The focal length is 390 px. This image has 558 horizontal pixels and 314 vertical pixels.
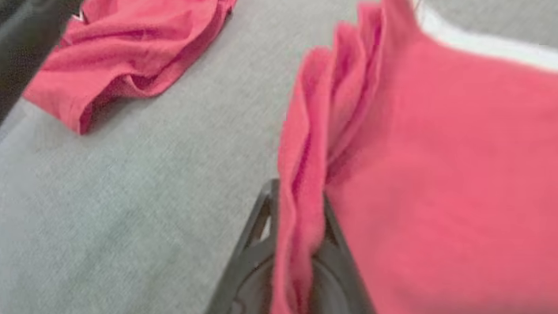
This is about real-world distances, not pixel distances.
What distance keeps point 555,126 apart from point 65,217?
0.29 meters

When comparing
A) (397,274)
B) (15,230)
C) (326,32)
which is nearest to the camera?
(397,274)

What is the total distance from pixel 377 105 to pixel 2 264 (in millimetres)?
292

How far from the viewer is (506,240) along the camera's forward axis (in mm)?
137

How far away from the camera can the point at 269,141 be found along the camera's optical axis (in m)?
0.23

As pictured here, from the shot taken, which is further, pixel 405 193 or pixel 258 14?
pixel 258 14

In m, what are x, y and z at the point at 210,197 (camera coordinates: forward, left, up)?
(0.226, 0.039, -0.023)

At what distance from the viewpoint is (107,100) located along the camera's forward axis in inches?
13.07

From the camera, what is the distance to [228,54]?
0.30m

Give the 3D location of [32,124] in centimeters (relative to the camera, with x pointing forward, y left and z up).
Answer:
(37.7, 23.7, 3.1)

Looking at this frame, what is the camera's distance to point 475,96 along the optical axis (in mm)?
170

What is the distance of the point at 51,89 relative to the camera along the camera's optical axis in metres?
0.31

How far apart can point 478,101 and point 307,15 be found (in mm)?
162

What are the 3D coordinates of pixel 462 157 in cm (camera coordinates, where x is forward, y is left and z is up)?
(15.9, -7.6, 0.0)

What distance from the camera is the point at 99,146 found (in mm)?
303

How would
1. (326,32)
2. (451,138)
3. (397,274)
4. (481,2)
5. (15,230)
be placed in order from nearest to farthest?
(397,274), (451,138), (481,2), (326,32), (15,230)

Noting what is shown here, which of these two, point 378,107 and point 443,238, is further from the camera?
point 378,107

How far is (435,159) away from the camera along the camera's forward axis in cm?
16.0

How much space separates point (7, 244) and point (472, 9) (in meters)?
0.36

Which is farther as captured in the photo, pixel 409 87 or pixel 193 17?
pixel 193 17

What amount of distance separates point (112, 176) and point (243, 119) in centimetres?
10.4

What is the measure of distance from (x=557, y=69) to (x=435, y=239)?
10.3cm

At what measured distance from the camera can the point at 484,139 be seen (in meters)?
0.16
